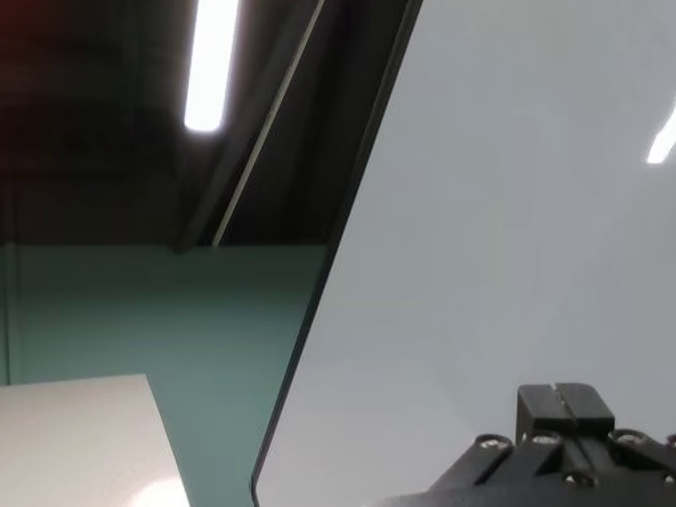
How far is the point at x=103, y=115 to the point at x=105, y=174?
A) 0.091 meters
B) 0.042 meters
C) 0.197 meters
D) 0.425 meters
C
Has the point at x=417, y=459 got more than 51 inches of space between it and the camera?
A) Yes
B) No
B
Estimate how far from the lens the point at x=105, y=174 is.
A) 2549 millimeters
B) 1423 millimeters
A
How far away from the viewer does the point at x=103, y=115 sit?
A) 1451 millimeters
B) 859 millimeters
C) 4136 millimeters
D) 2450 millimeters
D
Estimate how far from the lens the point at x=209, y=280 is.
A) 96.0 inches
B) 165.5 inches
A
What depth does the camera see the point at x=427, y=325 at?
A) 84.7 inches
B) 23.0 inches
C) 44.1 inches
B
